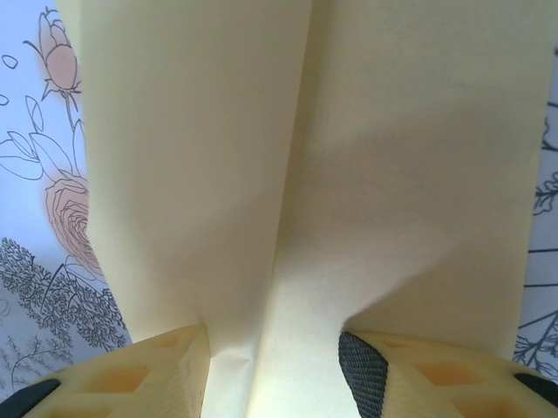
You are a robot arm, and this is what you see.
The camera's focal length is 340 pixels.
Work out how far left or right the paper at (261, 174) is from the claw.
6 millimeters to the left

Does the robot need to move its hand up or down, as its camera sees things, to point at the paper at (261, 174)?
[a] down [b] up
b

